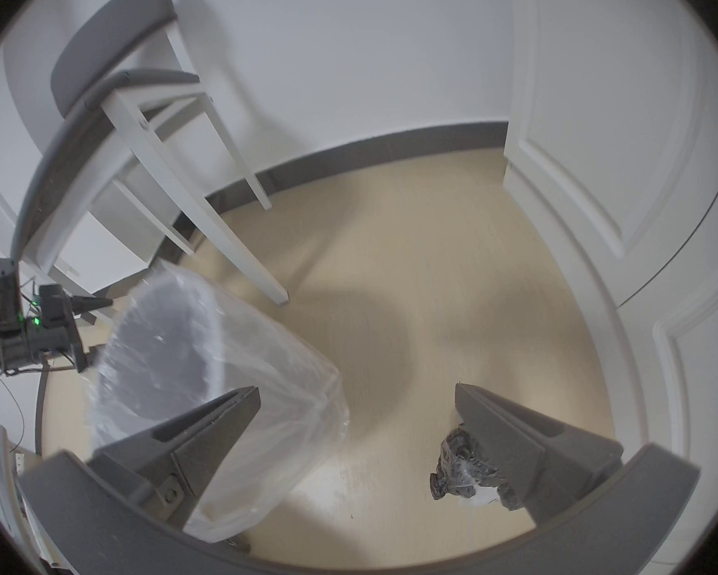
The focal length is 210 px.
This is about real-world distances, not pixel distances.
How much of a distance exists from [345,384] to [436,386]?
0.139m

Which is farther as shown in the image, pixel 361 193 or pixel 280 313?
pixel 361 193

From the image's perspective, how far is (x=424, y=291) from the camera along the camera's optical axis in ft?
1.210

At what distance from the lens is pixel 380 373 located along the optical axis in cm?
31.7

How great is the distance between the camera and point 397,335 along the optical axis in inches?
13.47

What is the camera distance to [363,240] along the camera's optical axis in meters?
0.465

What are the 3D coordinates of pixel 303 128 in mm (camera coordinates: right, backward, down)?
(-159, -510, -455)

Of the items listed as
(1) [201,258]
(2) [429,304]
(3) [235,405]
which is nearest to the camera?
(3) [235,405]

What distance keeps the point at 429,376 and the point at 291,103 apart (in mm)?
704

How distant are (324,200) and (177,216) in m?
0.599

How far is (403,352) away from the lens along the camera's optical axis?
1.067 feet

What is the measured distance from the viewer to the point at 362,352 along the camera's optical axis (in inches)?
13.41

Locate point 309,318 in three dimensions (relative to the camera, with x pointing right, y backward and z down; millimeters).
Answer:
(-94, -396, 59)

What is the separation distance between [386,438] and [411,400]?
6.5 cm

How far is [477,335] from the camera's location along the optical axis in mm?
309

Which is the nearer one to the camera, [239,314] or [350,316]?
[239,314]

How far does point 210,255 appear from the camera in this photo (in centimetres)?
58.4

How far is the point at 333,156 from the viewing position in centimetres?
59.1

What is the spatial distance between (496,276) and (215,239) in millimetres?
464

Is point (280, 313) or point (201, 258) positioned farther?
point (201, 258)

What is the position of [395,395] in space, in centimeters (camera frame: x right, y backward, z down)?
(5.4, -29.4, 16.0)

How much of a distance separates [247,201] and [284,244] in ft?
1.095

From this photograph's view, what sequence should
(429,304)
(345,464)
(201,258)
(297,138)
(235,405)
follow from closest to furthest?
1. (235,405)
2. (345,464)
3. (429,304)
4. (297,138)
5. (201,258)
